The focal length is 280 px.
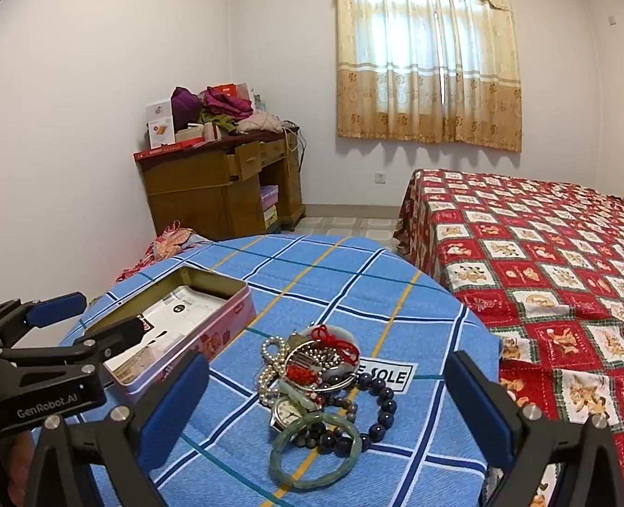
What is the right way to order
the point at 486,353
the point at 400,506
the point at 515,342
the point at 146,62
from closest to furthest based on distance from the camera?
the point at 400,506, the point at 486,353, the point at 515,342, the point at 146,62

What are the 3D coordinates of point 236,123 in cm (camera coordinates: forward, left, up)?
(154.3, 46.0, 78.6)

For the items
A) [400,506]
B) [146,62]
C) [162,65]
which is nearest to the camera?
[400,506]

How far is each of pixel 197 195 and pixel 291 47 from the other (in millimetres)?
1520

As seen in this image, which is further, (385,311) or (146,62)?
(146,62)

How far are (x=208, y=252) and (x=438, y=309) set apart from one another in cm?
41.8

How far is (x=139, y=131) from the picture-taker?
4.074 feet

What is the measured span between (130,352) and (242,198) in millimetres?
1165

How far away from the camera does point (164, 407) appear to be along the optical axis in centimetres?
6.9

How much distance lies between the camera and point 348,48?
1722mm

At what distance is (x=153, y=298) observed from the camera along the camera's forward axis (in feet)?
1.20

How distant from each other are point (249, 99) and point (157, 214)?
3.563 feet

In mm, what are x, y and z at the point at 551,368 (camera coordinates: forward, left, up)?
(192, -243, -113)

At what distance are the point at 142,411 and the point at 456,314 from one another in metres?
0.31

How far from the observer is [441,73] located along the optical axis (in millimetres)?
1627

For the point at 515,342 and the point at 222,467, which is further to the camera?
the point at 515,342

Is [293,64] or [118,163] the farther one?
[293,64]

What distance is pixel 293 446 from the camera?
18.7 cm

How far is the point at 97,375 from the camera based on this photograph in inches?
3.47

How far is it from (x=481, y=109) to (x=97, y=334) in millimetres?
2350

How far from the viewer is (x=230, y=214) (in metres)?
1.32

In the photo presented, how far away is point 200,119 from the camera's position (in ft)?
4.60

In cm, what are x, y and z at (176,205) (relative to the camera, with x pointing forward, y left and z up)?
(136.7, 71.6, 25.9)
